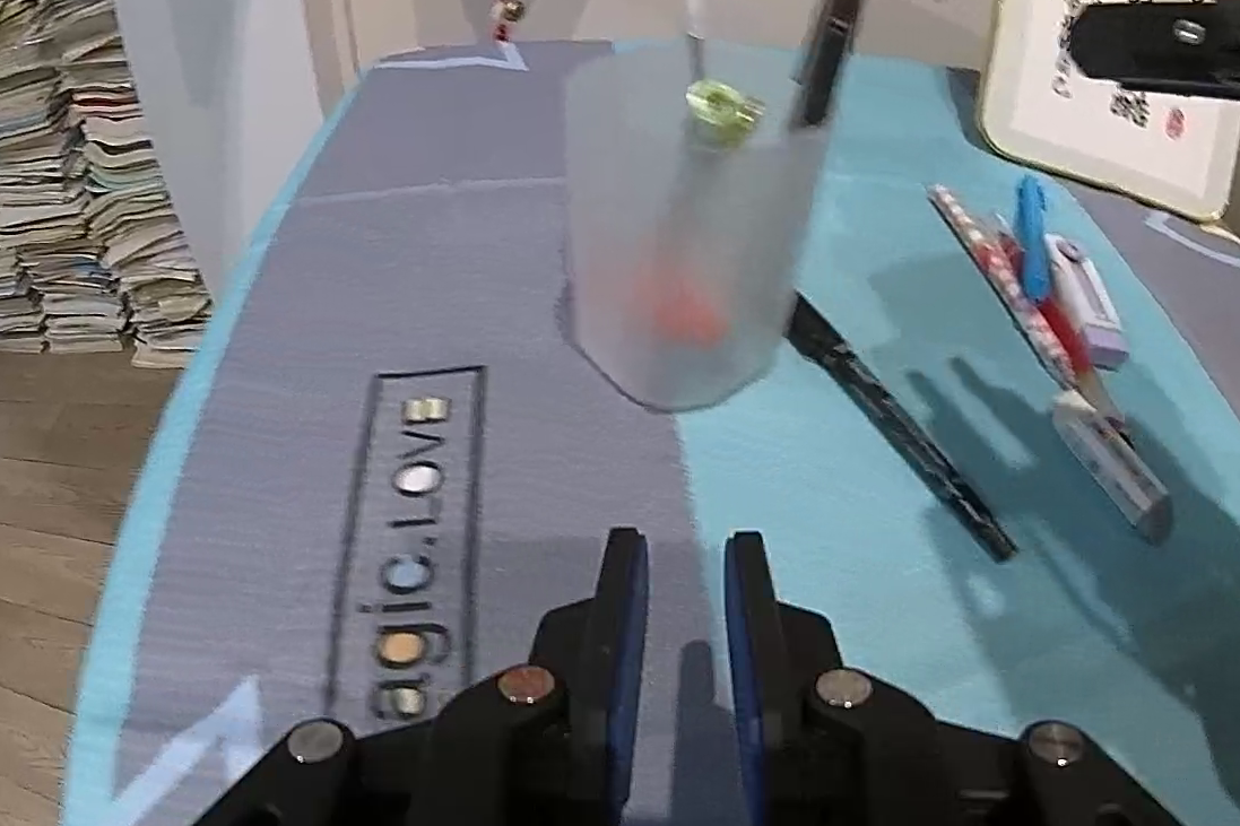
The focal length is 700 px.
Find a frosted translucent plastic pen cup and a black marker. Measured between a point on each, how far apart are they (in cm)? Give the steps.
Frosted translucent plastic pen cup: pixel (687, 228), depth ≈ 17.0 cm
Black marker: pixel (813, 336), depth ≈ 24.3 cm
Gap across the image ≈ 4.9 cm
Depth gap = 24.3 − 17.0 = 7.3 cm
Distance = √(gap across the image² + depth gap²) = √(4.9² + 7.3²) = 8.8 cm
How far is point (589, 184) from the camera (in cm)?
18.0
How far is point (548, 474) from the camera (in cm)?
19.9
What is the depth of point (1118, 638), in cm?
17.2
